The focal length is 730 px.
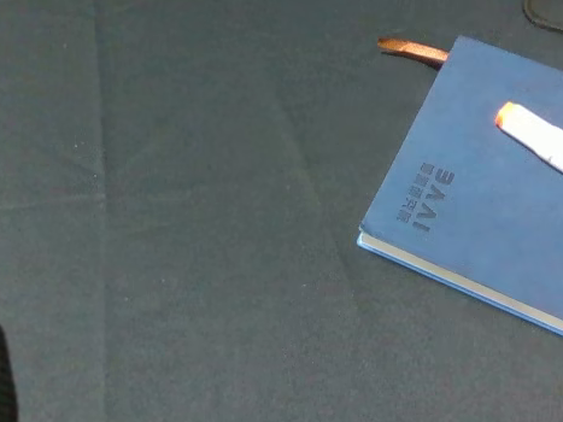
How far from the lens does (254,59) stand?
457 millimetres

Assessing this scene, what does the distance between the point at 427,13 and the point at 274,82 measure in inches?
4.51

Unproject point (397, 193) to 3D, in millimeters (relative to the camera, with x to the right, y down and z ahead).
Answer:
(61, -9, 387)

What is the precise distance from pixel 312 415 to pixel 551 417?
9.42 inches

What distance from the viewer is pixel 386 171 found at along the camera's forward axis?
1.359ft

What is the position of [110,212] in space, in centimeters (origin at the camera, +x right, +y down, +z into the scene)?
(-9.4, 0.1, 40.2)

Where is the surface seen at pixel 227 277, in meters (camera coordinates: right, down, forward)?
(-0.028, 0.035, 0.383)

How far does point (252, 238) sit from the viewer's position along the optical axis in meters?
0.394

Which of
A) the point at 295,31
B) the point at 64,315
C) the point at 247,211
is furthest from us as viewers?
the point at 295,31

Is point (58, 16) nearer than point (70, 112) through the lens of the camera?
No

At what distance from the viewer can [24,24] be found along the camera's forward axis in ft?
1.547

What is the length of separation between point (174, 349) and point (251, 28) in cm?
21.6

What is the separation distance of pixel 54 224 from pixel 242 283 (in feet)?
0.356

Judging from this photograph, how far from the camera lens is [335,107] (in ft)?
1.434

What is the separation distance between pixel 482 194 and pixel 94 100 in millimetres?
233

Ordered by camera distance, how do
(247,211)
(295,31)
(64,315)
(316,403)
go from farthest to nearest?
(295,31) > (247,211) > (64,315) > (316,403)

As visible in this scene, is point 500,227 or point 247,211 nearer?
point 500,227

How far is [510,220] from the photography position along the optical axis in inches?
14.91

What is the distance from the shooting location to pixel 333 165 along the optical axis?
0.416m

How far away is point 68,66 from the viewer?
454 millimetres

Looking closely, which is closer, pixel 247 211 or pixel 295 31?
pixel 247 211

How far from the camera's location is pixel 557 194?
0.386 m

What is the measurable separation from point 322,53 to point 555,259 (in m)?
0.189
